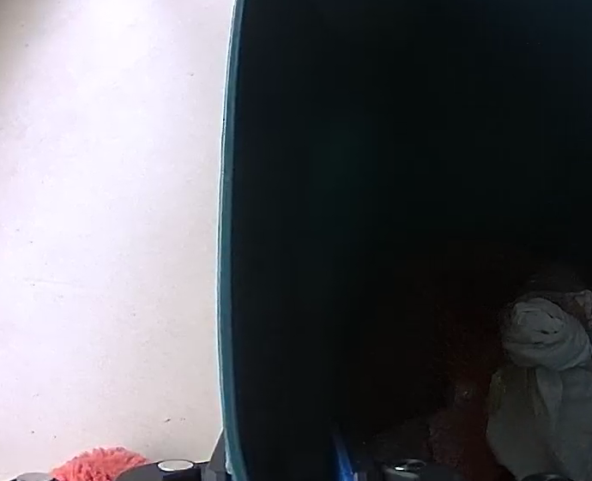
Along the camera's viewing axis, the point at (558,20) is 8.0 in out.
When the point at (109,356) and the point at (209,32) are compared by distance to the camera, the closer is the point at (109,356).
Ranking the point at (28,4) and the point at (119,429) by depth, the farther comes out as the point at (28,4).
The camera is separated from the point at (202,91) by 18.7 in.
Looking through the camera, the point at (557,126) is about 10.4 in away.
